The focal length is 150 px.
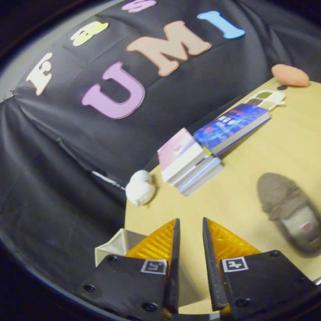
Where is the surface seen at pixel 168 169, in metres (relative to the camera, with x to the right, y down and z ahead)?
(0.024, 0.030, 0.438)

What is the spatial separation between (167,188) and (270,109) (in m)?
0.511

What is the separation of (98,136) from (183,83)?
1.846 feet

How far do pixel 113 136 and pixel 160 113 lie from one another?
299mm

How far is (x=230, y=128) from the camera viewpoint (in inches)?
15.81

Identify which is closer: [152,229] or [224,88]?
[152,229]

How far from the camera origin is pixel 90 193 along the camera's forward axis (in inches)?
30.15

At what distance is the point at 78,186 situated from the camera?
73.0cm

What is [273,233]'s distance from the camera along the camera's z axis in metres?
0.172

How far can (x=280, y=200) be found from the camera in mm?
178

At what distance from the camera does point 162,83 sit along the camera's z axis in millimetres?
622

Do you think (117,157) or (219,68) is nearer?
(219,68)

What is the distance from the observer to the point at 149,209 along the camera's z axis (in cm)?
54.0

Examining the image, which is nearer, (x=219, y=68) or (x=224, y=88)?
(x=219, y=68)

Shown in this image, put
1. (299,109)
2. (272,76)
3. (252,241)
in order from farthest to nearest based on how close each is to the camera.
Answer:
(272,76) > (299,109) > (252,241)

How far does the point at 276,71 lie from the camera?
34.6cm

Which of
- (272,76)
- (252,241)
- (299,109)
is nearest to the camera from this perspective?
(252,241)

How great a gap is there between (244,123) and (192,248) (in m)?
0.428

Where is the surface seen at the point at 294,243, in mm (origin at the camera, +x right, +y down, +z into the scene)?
(211, 162, 124)

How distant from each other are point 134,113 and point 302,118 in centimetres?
72.0

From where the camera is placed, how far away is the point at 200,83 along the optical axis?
0.612 metres

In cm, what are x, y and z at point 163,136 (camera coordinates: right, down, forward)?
(1.0, -15.1, 80.0)

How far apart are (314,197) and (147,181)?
1.786 feet
